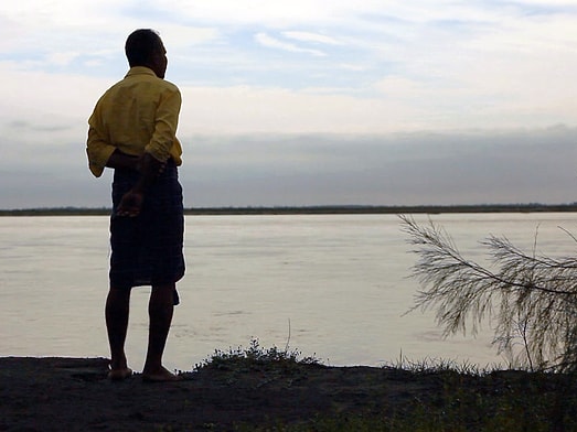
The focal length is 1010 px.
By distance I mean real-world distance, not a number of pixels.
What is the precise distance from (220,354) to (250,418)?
2.59 meters

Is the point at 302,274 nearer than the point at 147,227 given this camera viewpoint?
No

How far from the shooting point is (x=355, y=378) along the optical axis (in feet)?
20.6

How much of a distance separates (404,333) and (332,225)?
190ft

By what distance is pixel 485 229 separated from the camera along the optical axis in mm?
48924

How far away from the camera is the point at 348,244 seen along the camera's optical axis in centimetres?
3536

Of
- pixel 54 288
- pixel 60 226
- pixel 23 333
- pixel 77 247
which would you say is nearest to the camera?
pixel 23 333

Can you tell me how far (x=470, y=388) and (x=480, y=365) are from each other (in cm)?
350

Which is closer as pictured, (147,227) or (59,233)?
(147,227)

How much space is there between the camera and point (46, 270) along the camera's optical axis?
21957 millimetres

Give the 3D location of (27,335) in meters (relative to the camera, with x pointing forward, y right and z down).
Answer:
(11.80, -3.07, 1.40)

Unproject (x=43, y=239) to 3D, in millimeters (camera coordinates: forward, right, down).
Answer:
(42853, -10431, 1010)

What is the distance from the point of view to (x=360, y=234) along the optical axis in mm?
47561

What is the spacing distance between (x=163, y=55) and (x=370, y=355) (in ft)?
16.0

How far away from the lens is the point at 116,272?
5.83 m

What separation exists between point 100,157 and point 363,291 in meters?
10.8

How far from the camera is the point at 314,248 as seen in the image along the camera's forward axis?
32.0 metres

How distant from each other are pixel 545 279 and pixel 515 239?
2922 centimetres

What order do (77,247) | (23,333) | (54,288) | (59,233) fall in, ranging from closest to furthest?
(23,333), (54,288), (77,247), (59,233)

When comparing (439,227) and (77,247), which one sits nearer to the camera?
(439,227)

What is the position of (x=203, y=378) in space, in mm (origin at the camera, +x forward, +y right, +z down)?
(6246, -527, 1009)

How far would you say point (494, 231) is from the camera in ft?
149

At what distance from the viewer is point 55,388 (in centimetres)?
564
